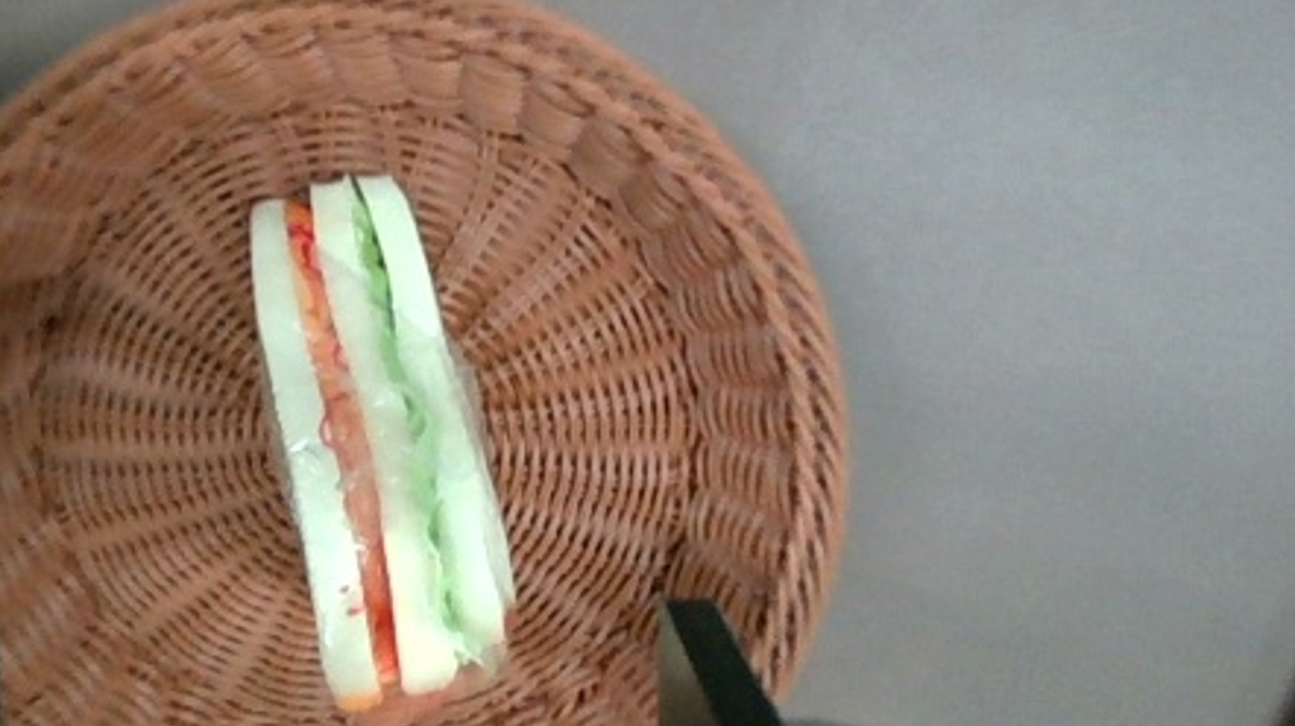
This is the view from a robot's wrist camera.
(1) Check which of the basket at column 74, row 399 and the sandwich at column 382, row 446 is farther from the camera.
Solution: the basket
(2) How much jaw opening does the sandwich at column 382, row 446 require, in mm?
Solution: 51 millimetres
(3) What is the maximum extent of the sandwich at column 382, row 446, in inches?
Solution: 6 inches
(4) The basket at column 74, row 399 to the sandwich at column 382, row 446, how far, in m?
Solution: 0.13 metres
